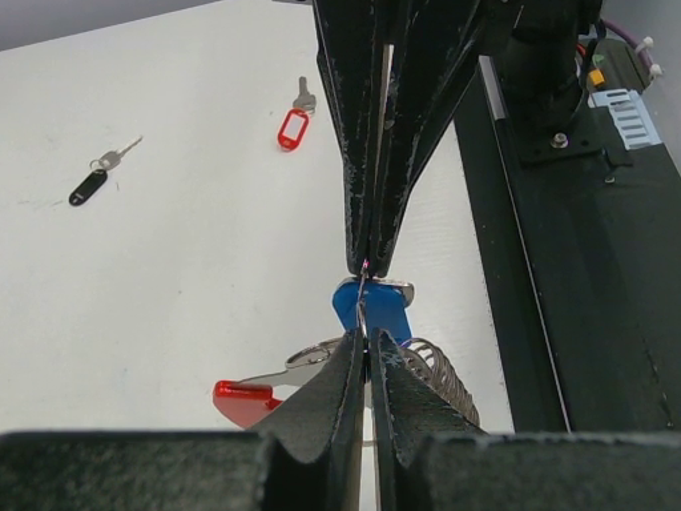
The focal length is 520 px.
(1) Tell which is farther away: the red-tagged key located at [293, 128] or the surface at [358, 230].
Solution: The red-tagged key located at [293, 128] is the more distant one.
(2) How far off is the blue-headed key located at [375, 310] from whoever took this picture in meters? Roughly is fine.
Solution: About 0.16 meters.
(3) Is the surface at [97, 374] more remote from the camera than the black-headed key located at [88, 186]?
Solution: No.
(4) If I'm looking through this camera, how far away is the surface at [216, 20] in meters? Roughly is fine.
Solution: 0.66 meters, roughly.
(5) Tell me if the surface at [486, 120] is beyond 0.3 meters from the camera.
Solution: Yes.
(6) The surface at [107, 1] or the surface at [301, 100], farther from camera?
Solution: The surface at [107, 1] is the farther one.
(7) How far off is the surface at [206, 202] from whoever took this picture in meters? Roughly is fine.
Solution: Estimated at 0.51 meters.
